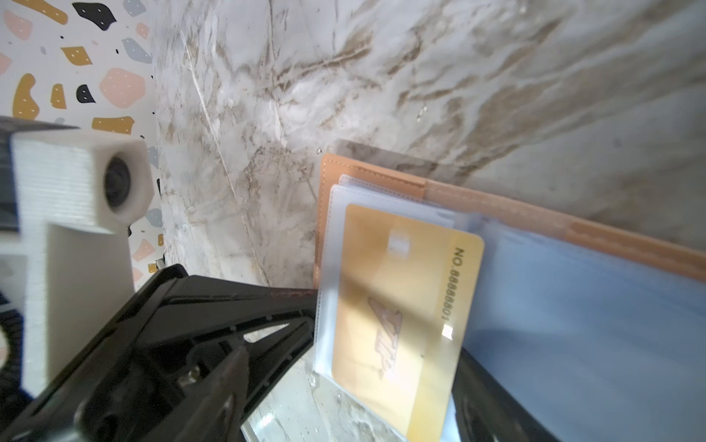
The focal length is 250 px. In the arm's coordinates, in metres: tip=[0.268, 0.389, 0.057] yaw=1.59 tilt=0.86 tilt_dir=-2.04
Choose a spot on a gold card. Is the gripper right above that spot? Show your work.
Gold card: at (405, 306)
Going straight down, the gripper lands at: (371, 344)
Gap right in the image ≈ 0.014 m
Gap up in the image ≈ 0.020 m
Image right, in the arm's axes = (cos(yaw), sin(yaw)) = (cos(1.59), sin(1.59)) = (-0.019, 1.000)
Image up, in the arm's axes = (-sin(yaw), cos(yaw)) = (-1.000, -0.019)
Move = gap right × image right + gap up × image up = 0.014 × (-0.019, 1.000) + 0.020 × (-1.000, -0.019) = (-0.020, 0.014) m
Target = tip + move = (0.268, 0.389) + (-0.020, 0.014) = (0.248, 0.403) m
Length of the move = √((-0.020)² + 0.014²) = 0.024 m
Lined up (within 0.02 m)? 0.024 ≥ 0.02, so no
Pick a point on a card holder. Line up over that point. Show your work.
Card holder: at (496, 206)
Going straight down, the gripper lands at: (371, 344)
Gap right in the image ≈ 0.039 m
Gap up in the image ≈ 0.055 m
Image right, in the arm's axes = (cos(yaw), sin(yaw)) = (cos(1.59), sin(1.59)) = (-0.019, 1.000)
Image up, in the arm's axes = (-sin(yaw), cos(yaw)) = (-1.000, -0.019)
Move = gap right × image right + gap up × image up = 0.039 × (-0.019, 1.000) + 0.055 × (-1.000, -0.019) = (-0.056, 0.038) m
Target = tip + move = (0.268, 0.389) + (-0.056, 0.038) = (0.212, 0.427) m
Length of the move = √((-0.056)² + 0.038²) = 0.068 m
Lined up already (within 0.02 m)? 0.068 ≥ 0.02, so no
